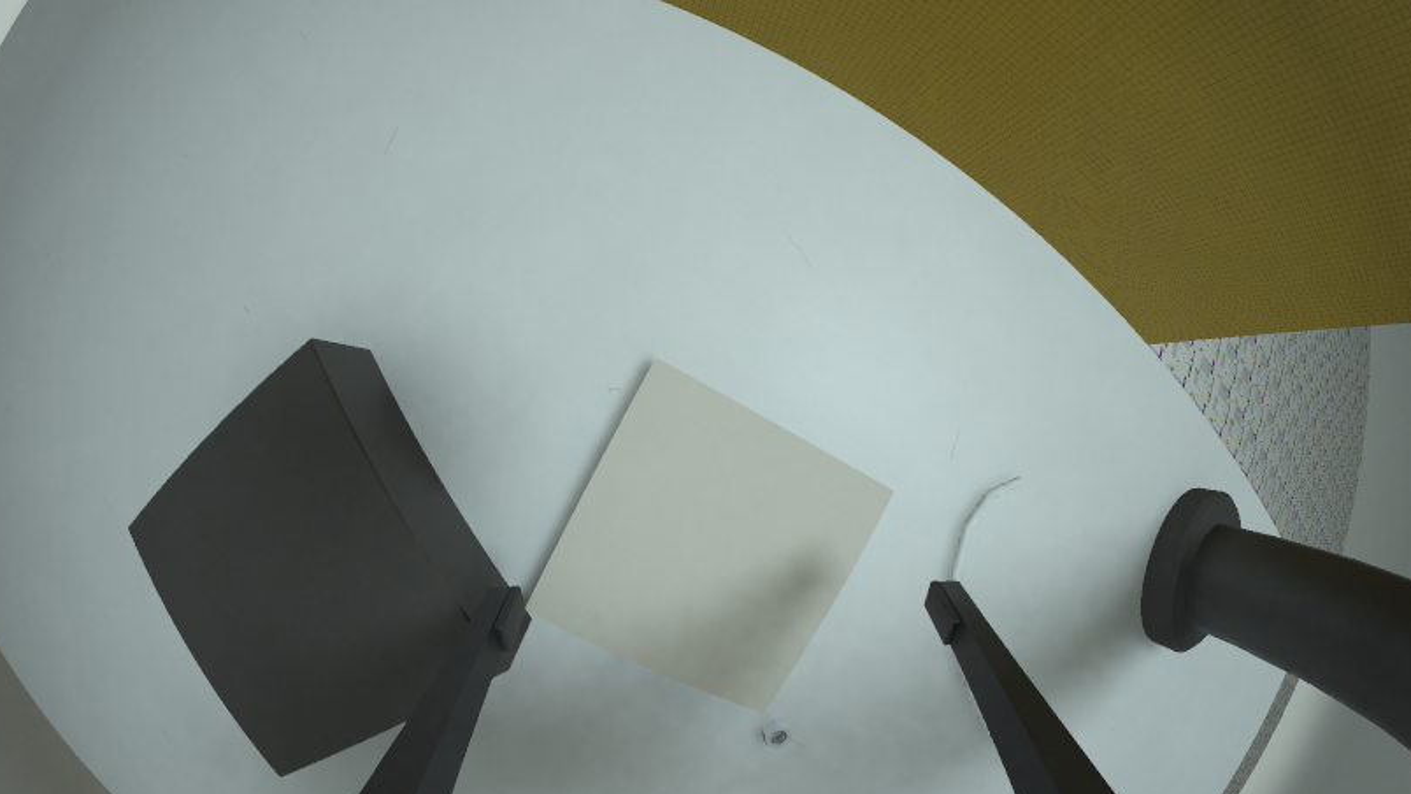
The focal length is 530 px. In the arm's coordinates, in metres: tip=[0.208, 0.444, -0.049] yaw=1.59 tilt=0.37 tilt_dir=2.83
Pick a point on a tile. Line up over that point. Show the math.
Tile: at (708, 541)
Going straight down, the gripper lands at: (709, 562)
Gap right in the picture ≈ 0.000 m
Gap up in the picture ≈ 0.007 m
Picture right, in the arm's axes = (cos(yaw), sin(yaw)) = (cos(1.59), sin(1.59)) = (-0.019, 1.000)
Picture up, in the arm's axes = (-sin(yaw), cos(yaw)) = (-1.000, -0.019)
Move = gap right × picture right + gap up × picture up = 0.000 × (-0.019, 1.000) + 0.007 × (-1.000, -0.019) = (-0.007, 0.000) m
Target = tip + move = (0.208, 0.444) + (-0.007, 0.000) = (0.201, 0.444) m
Length of the move = √((-0.007)² + 0.000²) = 0.007 m
Lined up before the move (within 0.02 m)? 0.007 < 0.02, so yes
